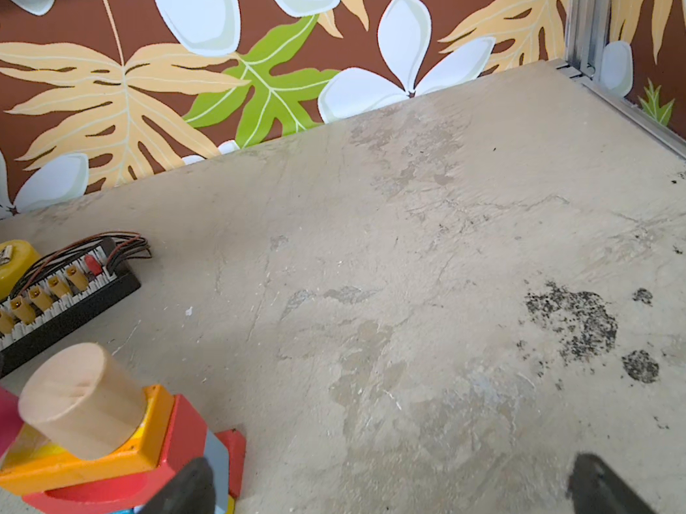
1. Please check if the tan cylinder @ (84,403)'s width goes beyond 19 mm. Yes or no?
yes
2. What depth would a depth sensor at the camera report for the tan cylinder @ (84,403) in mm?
149 mm
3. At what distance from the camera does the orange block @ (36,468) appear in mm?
167 mm
